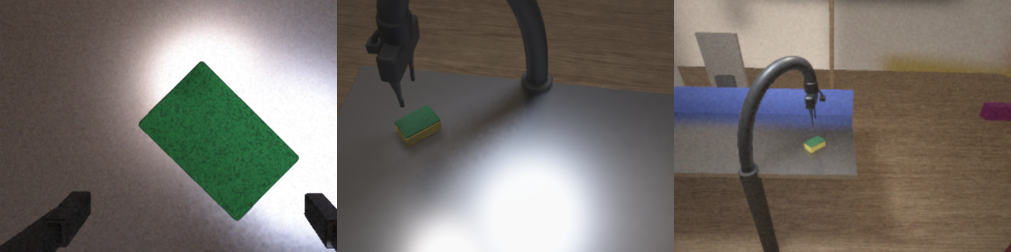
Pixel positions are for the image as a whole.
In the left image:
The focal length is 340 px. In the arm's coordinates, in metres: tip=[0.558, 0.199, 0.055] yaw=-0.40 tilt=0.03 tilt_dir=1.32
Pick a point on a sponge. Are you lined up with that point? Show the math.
Sponge: at (219, 140)
Going straight down, the gripper lands at: (199, 139)
Offset right in the image: about 0.015 m
Offset up in the image: about -0.001 m
Image right, in the arm's axes = (cos(yaw), sin(yaw)) = (cos(-0.40), sin(-0.40)) = (0.921, -0.389)
Image up, in the arm's axes = (-sin(yaw), cos(yaw)) = (0.389, 0.921)
Move = offset right * image right + offset up * image up = 0.015 * (0.921, -0.389) + (-0.001) * (0.389, 0.921) = (0.013, -0.007) m
Target = tip + move = (0.558, 0.199) + (0.013, -0.007) = (0.571, 0.192) m
Distance to move = sqrt(0.013^2 + (-0.007)^2) = 0.015 m
Lined up (within 0.02 m)? 0.015 < 0.02, so yes
